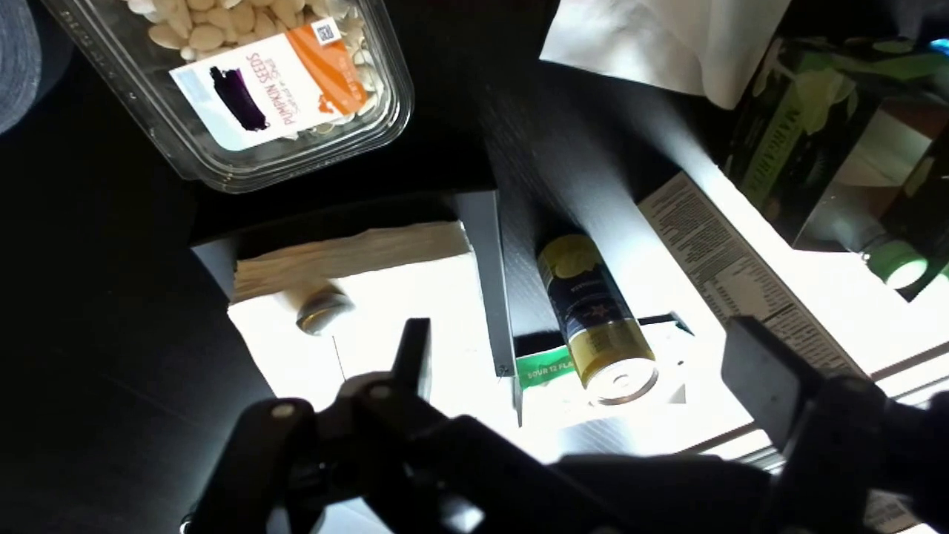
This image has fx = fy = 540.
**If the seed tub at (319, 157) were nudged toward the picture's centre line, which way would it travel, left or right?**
right

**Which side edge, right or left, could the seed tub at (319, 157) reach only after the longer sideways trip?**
right

